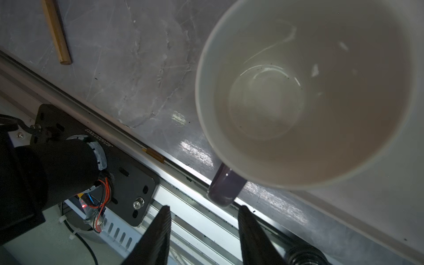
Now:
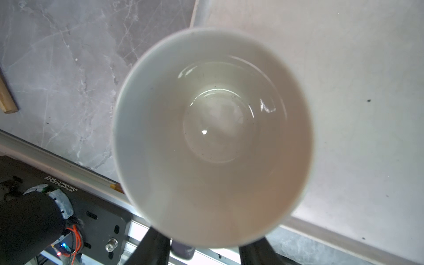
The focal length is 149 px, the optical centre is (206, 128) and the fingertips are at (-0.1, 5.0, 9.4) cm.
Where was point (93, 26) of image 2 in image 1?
out of view
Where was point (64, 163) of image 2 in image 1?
[102, 122]
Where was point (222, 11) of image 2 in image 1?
out of view
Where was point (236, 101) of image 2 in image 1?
[287, 83]
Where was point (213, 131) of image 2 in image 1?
[256, 106]
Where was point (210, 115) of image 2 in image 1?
[257, 90]
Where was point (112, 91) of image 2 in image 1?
[163, 55]
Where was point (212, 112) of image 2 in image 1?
[260, 88]
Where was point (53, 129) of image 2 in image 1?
[100, 85]
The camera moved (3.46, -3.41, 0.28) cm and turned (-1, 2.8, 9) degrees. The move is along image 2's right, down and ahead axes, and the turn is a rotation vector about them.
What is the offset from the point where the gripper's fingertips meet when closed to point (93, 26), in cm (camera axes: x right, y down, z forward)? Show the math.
Same point in image 1: out of view, so can't triangulate
Estimated depth ≈ 15.9 cm
Right of the camera ≈ -12.1 cm
Down from the camera ≈ -10.2 cm
From the fingertips = (right, down, depth) - fingertips = (-12.1, -10.2, 15.9) - (-0.1, 5.0, 9.4) = (-12.0, -15.2, 6.5) cm
Would closing now pinch that exact spot? no
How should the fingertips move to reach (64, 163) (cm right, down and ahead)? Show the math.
Same point in image 1: (102, 122)
Lens distortion: small, but non-square pixels can throw off triangulation
Estimated depth ≈ 18.7 cm
Right of the camera ≈ -17.9 cm
Down from the camera ≈ 4.2 cm
From the fingertips = (right, down, depth) - fingertips = (-17.9, 4.2, 18.7) - (-0.1, 5.0, 9.4) = (-17.8, -0.8, 9.3) cm
Would closing now pinch that exact spot? no
